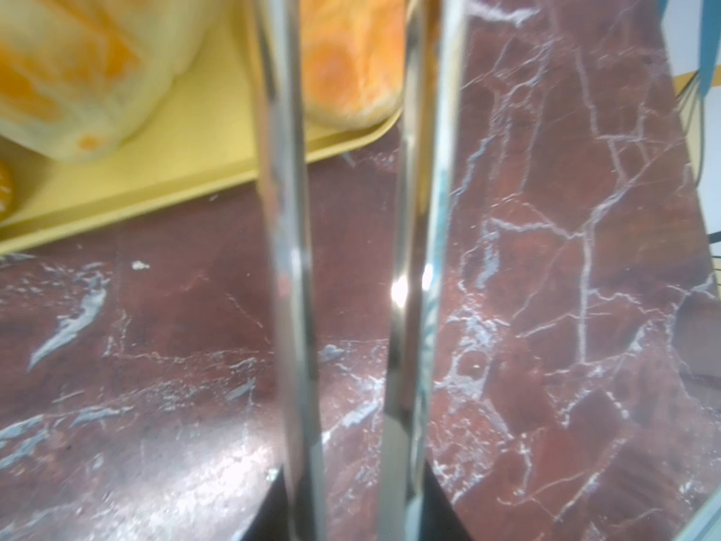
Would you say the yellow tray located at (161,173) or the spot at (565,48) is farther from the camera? the spot at (565,48)
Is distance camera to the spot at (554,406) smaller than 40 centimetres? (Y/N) Y
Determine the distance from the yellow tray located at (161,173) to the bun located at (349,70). approx. 8.1 centimetres
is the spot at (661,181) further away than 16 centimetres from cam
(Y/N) Y
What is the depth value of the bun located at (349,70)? approx. 10.8 centimetres
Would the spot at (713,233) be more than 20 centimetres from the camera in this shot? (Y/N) Y
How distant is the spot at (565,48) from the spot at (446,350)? approx. 19.7 centimetres
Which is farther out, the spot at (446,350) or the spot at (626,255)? the spot at (626,255)
